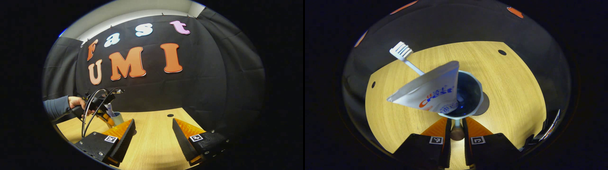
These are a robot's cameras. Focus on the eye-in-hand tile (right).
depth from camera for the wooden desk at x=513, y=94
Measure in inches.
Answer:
9.8 in.
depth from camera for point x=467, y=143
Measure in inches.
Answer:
2.4 in.
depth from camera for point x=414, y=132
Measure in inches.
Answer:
8.0 in.
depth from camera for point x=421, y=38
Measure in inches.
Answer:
10.9 in.
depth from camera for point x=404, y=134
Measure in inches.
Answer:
7.5 in.
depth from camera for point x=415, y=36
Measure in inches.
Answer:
9.5 in.
